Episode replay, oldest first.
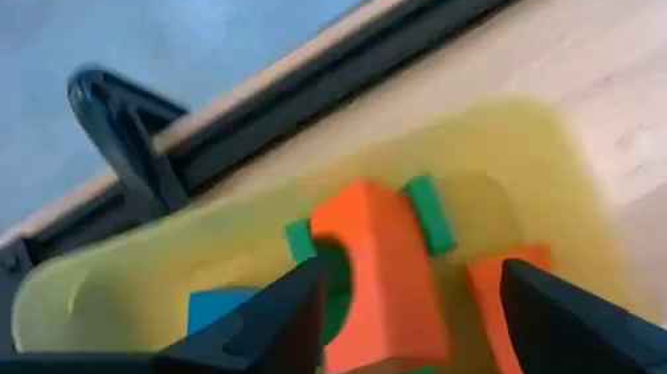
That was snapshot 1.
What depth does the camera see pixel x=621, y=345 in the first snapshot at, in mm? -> 59
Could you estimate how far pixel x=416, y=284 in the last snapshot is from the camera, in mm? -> 145
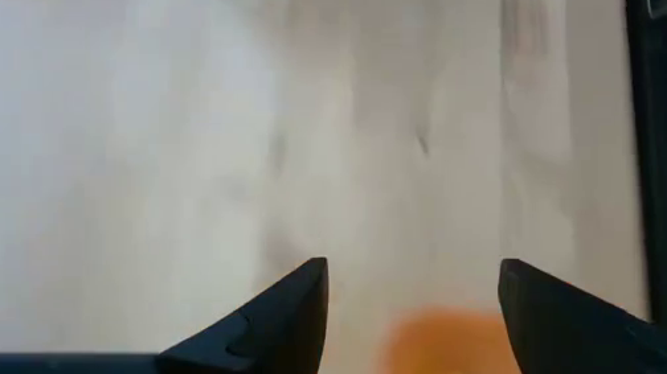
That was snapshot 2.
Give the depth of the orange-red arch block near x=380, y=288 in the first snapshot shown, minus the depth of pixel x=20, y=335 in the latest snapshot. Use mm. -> -91
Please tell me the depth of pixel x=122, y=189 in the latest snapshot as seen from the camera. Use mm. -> 249
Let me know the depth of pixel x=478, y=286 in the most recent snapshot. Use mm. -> 248
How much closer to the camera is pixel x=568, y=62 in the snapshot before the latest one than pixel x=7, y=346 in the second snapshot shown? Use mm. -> 46
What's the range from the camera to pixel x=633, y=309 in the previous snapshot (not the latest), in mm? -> 163
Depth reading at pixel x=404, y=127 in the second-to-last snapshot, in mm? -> 193
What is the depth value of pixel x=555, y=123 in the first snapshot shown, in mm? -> 178
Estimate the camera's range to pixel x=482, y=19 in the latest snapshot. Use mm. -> 289
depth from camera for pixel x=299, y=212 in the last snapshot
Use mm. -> 252
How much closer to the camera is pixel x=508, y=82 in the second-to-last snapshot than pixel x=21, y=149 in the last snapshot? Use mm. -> 66
